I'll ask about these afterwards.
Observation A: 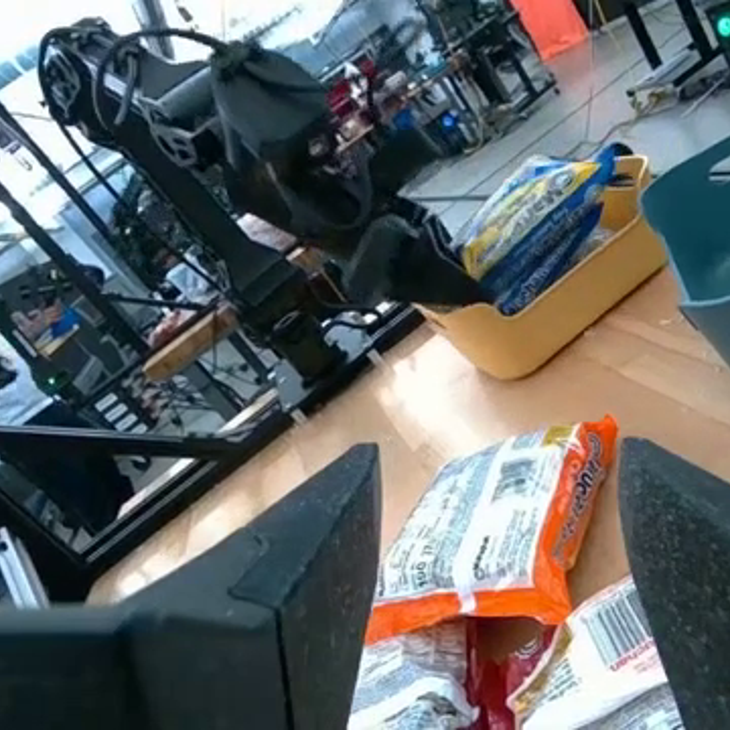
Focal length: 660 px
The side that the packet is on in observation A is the right.
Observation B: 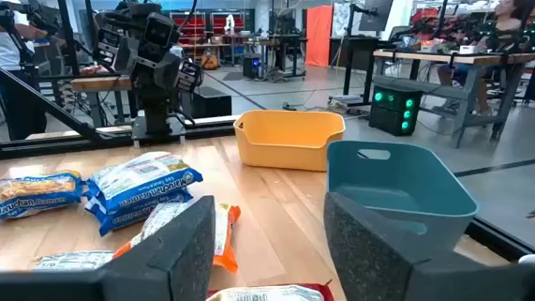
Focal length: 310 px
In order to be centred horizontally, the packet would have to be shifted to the right.
